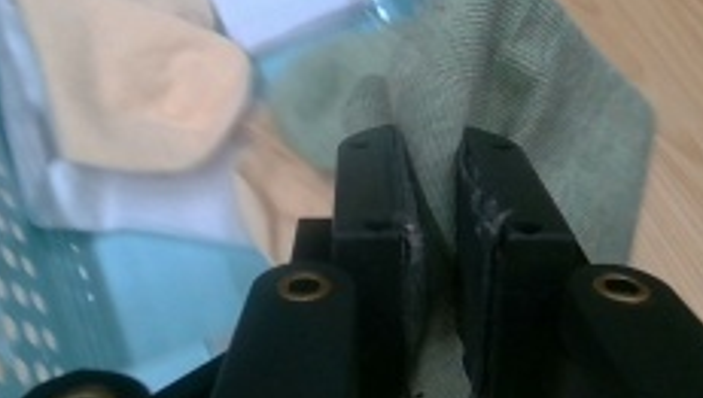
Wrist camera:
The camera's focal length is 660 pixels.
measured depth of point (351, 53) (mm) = 286
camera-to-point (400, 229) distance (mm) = 79
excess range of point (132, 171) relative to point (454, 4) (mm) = 150
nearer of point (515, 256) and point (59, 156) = point (515, 256)
